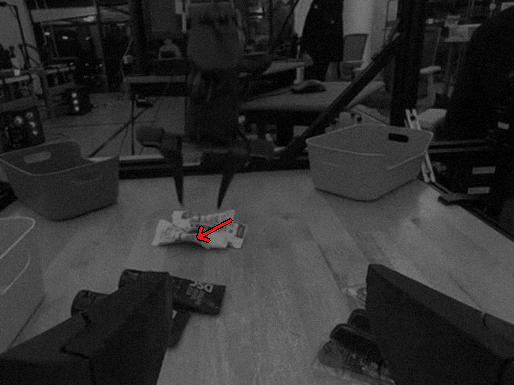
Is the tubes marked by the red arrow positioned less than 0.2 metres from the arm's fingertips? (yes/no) no
